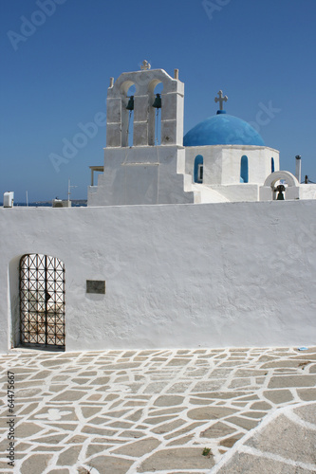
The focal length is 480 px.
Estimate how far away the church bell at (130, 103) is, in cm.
982.0
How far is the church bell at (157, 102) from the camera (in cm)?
942.2
